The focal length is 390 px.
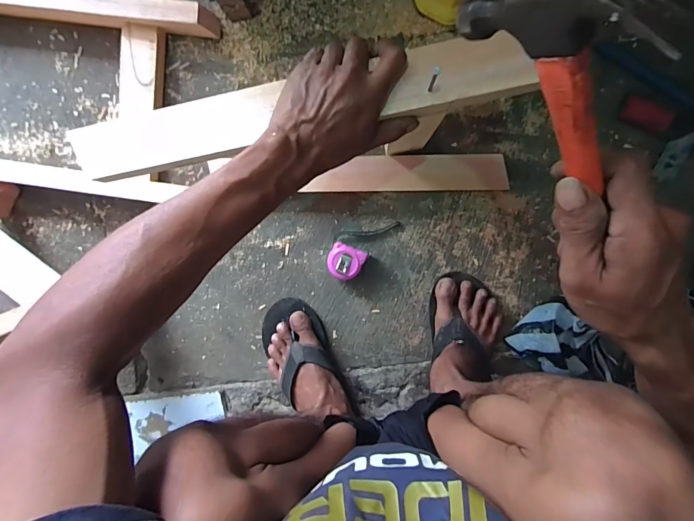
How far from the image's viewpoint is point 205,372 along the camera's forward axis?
2.339 ft

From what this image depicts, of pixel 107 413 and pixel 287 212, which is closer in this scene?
pixel 107 413

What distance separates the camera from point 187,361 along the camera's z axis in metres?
0.709

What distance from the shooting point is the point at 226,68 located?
0.629 metres

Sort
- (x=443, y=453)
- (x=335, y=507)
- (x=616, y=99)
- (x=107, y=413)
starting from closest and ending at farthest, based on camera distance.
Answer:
(x=107, y=413) → (x=335, y=507) → (x=443, y=453) → (x=616, y=99)

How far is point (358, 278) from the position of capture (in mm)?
665

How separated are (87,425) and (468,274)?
0.542m

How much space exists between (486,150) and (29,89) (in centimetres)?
77.2

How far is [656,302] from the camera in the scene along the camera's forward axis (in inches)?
9.13

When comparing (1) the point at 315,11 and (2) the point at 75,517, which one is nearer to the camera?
(2) the point at 75,517

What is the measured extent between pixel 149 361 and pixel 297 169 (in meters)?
0.567

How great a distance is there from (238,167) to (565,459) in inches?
12.19

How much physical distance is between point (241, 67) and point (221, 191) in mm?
422

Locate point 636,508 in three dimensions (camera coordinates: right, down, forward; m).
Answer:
(0.161, 0.137, 0.214)

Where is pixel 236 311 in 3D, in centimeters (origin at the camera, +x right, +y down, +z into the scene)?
(-19.9, 9.2, 69.0)

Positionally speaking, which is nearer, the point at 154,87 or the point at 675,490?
the point at 675,490

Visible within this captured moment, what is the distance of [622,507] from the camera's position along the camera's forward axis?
21.5 centimetres

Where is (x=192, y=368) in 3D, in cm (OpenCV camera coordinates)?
(-28.6, 19.9, 71.1)

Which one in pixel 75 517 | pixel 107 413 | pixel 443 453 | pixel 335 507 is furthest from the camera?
pixel 443 453

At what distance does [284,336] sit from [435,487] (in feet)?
1.353

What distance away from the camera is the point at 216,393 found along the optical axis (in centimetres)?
70.5

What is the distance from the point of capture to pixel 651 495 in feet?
0.708

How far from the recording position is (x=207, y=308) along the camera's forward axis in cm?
69.0
